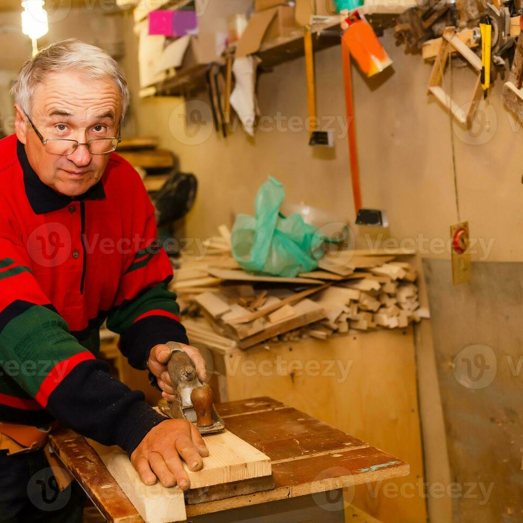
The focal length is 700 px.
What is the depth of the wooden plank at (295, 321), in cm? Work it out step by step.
Edge pixels: (236, 342), (324, 309)
Physical size: about 38.6 cm
Size in the image = sqrt((324 - 236)^2 + (342 - 309)^2) = 94 px
Distance = focal length * physical size / size in the image = 700 * 38.6 / 94 = 287.4 cm
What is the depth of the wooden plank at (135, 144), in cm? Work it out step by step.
Edge pixels: (117, 146), (158, 143)
Physical size: about 32.4 cm
Size in the image = sqrt((158 - 117)^2 + (146 - 143)^2) = 41 px
Distance = focal length * physical size / size in the image = 700 * 32.4 / 41 = 553.2 cm
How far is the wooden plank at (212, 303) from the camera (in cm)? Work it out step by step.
Edge pixels: (201, 293), (225, 313)
Physical size: about 14.5 cm
Size in the image = sqrt((225 - 201)^2 + (313 - 293)^2) = 31 px
Distance = focal length * physical size / size in the image = 700 * 14.5 / 31 = 327.4 cm
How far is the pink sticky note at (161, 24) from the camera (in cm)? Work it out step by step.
Edge pixels: (161, 9), (161, 35)
Physical size: about 17.3 cm
Size in the image = 35 - 9 = 26 px
Distance = focal length * physical size / size in the image = 700 * 17.3 / 26 = 465.8 cm
